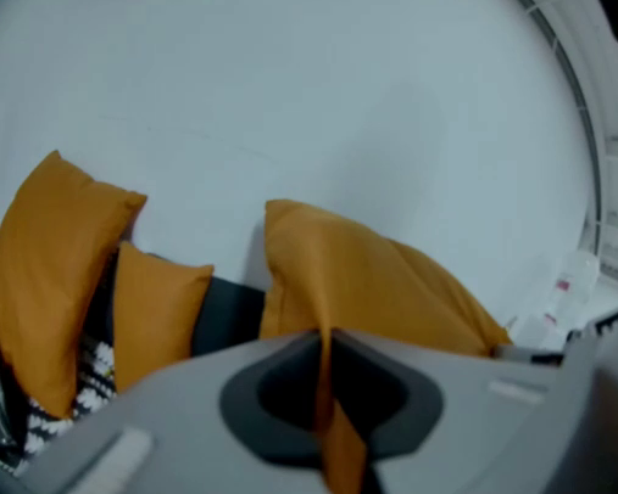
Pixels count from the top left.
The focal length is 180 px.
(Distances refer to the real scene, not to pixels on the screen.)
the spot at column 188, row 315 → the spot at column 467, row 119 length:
834 millimetres
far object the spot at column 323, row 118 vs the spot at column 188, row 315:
the spot at column 323, row 118
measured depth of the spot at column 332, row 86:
312 millimetres
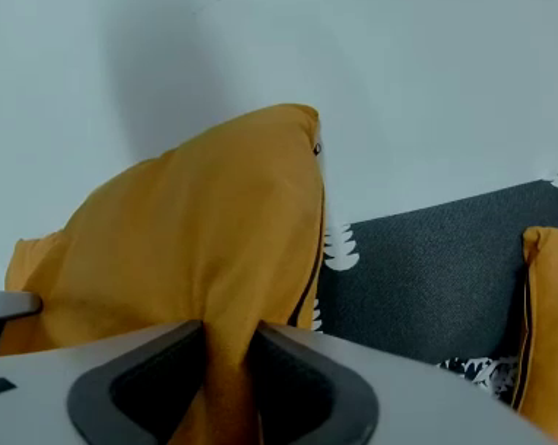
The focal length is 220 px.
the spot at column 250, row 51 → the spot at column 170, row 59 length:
124 millimetres
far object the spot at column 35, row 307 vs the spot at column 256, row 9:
the spot at column 256, row 9
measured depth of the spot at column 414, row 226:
295 millimetres
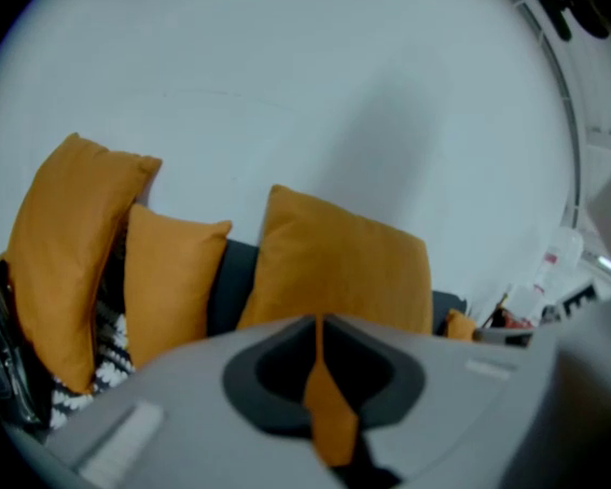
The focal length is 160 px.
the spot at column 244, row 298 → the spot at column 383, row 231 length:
305 millimetres
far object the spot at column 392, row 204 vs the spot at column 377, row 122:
the spot at column 392, row 204
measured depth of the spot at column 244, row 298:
317 millimetres
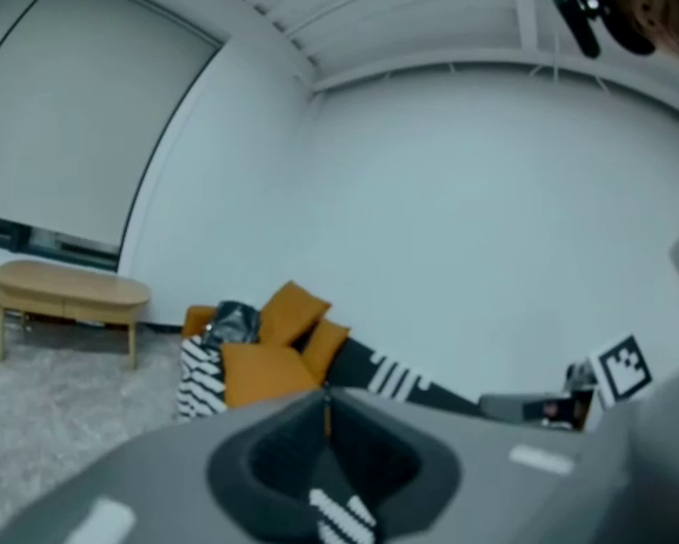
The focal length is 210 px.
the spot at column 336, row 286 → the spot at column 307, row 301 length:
202 millimetres
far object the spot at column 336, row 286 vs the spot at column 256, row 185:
the spot at column 256, row 185
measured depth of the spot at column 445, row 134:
1129 millimetres
